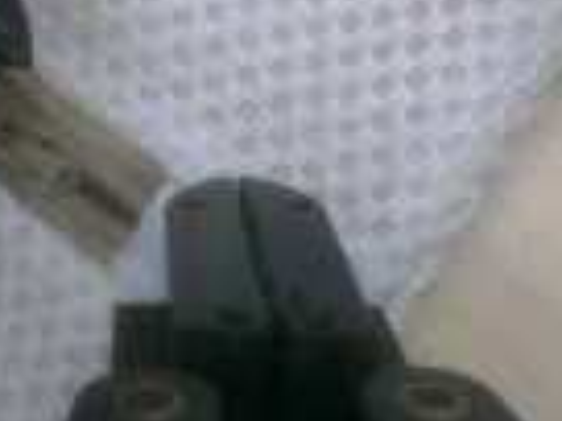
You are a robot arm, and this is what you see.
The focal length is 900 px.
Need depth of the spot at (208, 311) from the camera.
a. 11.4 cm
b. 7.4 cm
b
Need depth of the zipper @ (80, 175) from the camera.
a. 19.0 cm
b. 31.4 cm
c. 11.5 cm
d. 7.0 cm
c
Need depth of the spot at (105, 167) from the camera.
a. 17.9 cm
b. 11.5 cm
b
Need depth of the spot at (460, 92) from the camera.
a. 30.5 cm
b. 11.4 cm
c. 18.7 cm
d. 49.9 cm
b
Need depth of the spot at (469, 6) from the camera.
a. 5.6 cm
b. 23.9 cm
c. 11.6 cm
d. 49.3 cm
c
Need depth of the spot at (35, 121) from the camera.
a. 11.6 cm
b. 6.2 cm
a
